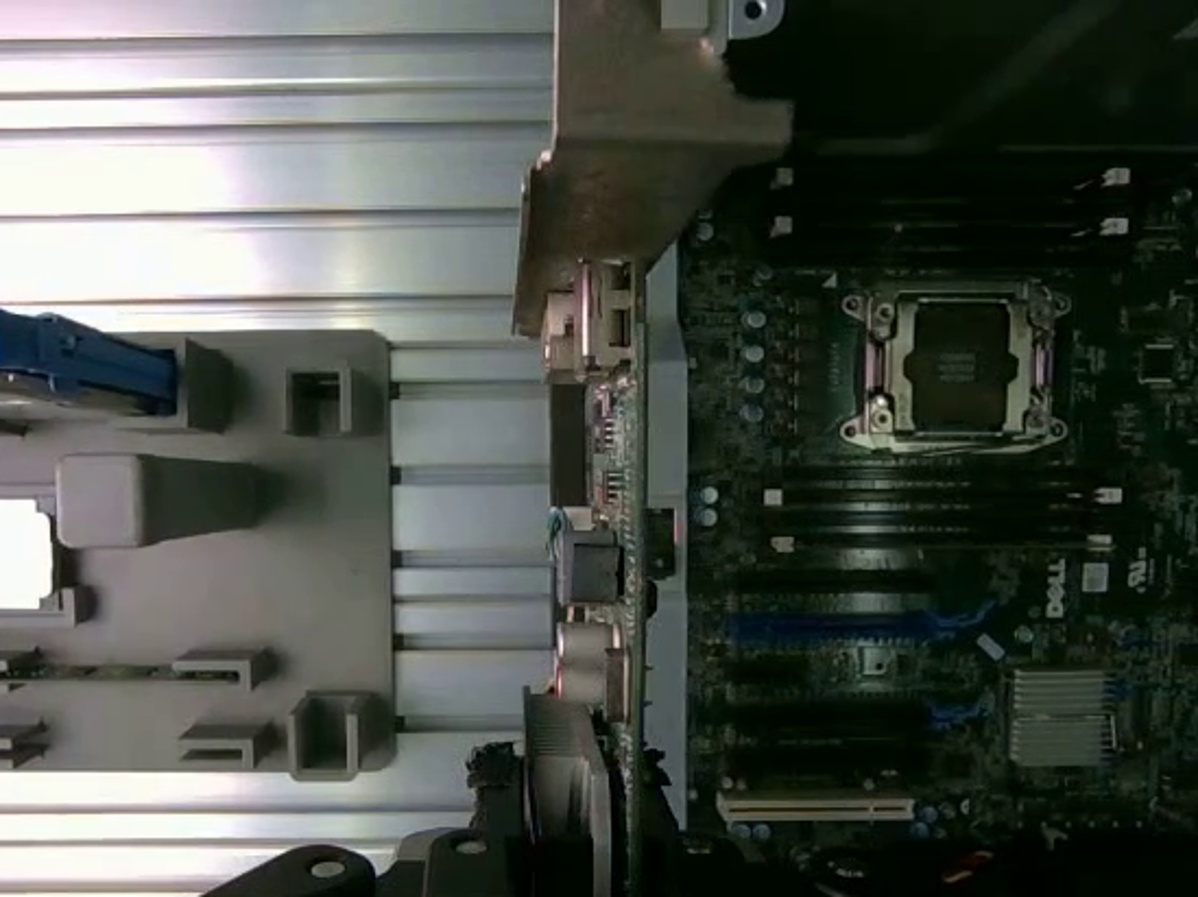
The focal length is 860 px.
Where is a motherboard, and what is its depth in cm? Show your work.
Position in the image: (954, 546)
Opposite edges: (949, 163), (956, 837)
Size in the image = √((956 − 949)² + (837 − 163)²) = 674 px
Actual size ≈ 30.5 cm
Depth = focal length × actual size / size in the image = 860 × 30.5 / 674 = 38.9 cm
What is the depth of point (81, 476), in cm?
26.1
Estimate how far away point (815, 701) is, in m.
0.393
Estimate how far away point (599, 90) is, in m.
0.091
